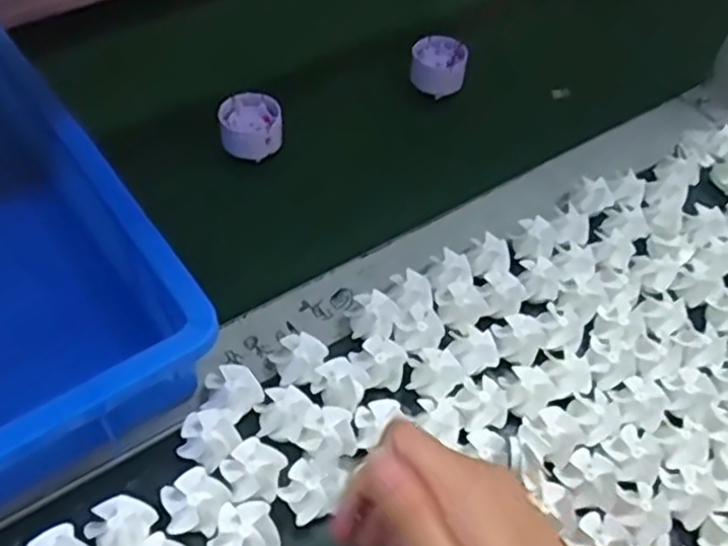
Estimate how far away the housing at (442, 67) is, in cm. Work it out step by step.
Endpoints: (438, 35), (438, 99)
Physical size ≈ 5.5 cm
Size in pixels = 99 − 35 = 64 px
Focal length ≈ 710 px
Distance = focal length × physical size ÷ size in pixels = 710 × 5.5 ÷ 64 = 61.0 cm
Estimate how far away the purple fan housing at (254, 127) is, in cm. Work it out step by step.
Endpoints: (249, 92), (249, 161)
Physical size ≈ 5.3 cm
Size in pixels = 161 − 92 = 69 px
Distance = focal length × physical size ÷ size in pixels = 710 × 5.3 ÷ 69 = 54.5 cm
